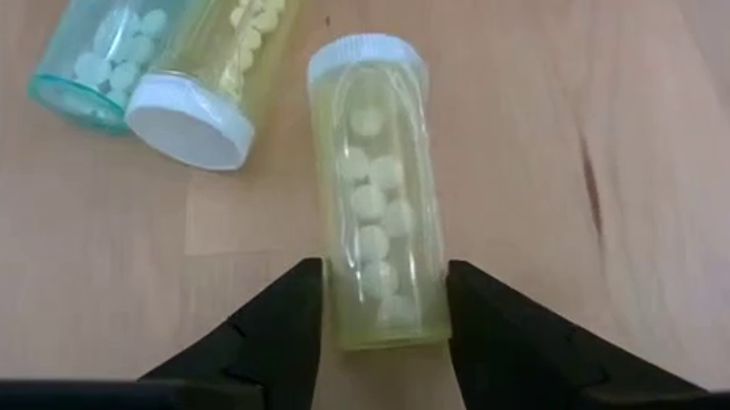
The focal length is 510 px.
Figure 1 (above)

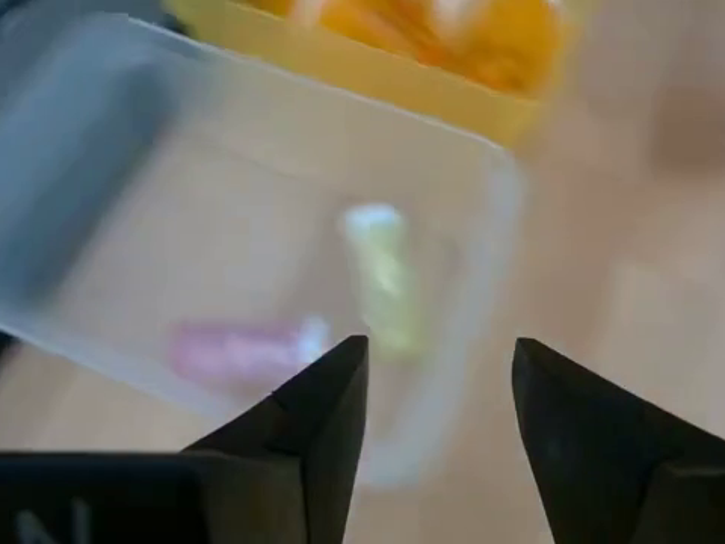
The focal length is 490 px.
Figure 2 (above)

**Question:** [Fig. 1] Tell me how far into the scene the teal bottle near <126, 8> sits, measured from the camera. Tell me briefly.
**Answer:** Roughly 4.6 inches.

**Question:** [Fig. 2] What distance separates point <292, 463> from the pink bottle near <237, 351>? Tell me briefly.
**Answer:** roughly 6.8 inches

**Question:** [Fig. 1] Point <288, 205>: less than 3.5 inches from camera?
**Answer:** nope

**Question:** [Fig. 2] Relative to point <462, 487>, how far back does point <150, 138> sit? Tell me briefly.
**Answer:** 2.2 inches.

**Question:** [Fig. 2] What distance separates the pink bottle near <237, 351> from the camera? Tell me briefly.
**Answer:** About 8.7 inches.

